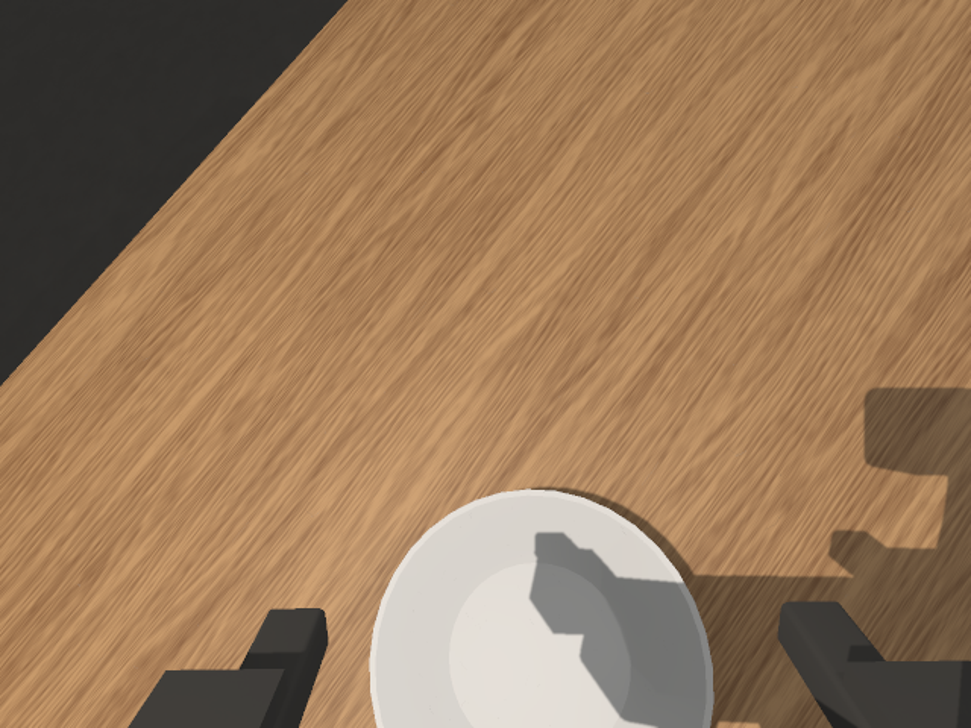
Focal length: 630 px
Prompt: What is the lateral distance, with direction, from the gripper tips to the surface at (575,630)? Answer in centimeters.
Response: Right: 2.6 cm

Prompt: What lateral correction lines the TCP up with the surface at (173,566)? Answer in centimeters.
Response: Left: 19.9 cm

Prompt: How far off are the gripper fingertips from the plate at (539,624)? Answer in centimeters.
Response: About 17.1 cm

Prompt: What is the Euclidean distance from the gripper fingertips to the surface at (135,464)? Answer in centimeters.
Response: About 33.3 cm

